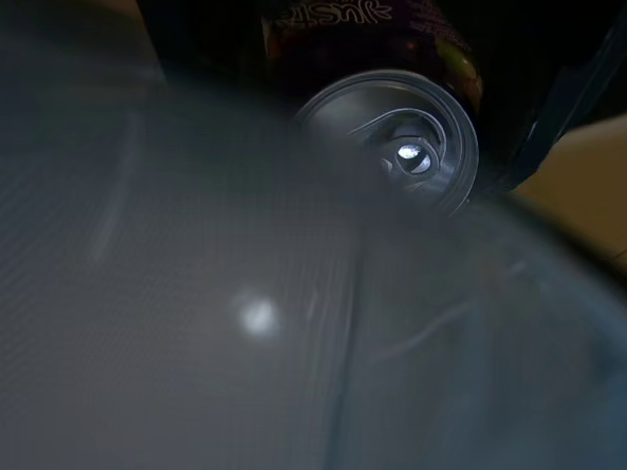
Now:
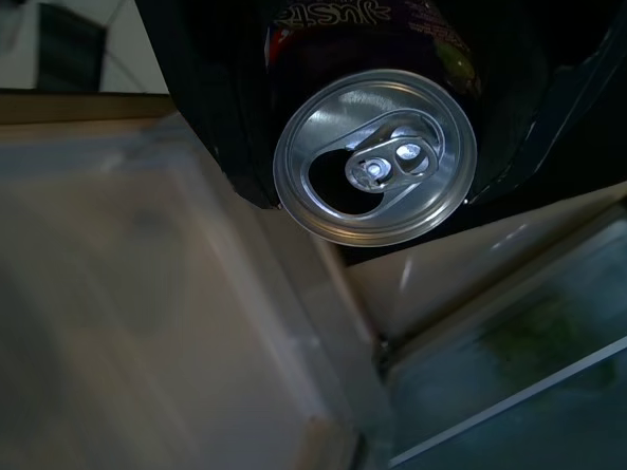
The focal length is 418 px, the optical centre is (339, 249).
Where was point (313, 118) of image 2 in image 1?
moved
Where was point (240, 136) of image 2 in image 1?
on the gripper
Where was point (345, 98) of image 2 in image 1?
moved
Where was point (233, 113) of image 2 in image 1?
on the gripper
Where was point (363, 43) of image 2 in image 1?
on the gripper
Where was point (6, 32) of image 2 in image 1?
out of view
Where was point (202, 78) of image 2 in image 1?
on the gripper
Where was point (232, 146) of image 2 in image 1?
on the gripper
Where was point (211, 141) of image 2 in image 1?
on the gripper
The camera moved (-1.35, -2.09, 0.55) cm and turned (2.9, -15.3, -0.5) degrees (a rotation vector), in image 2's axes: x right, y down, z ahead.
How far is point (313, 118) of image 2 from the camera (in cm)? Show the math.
Same point in image 1: it moved, so can't triangulate
Estimated depth ≈ 7.5 cm
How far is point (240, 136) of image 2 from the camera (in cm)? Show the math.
Same point in image 1: it moves with the camera, so can't triangulate
Estimated depth ≈ 7.0 cm
